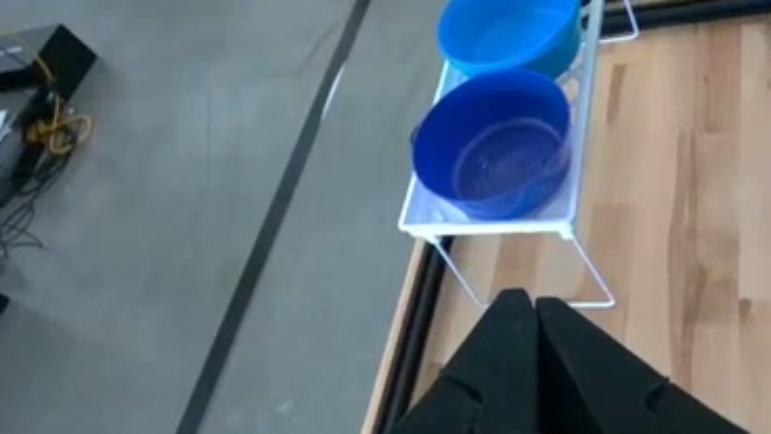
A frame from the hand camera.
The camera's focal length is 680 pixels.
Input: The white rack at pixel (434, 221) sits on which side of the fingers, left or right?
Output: left
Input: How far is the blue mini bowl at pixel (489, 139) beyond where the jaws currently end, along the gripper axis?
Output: about 426 millimetres
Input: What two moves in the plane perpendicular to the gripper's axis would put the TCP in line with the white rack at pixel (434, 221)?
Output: left: 44 millimetres / down: 126 millimetres
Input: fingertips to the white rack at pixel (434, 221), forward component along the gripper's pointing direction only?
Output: about 369 millimetres
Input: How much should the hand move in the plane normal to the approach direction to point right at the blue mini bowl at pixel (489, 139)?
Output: left: 4 millimetres / down: 79 millimetres
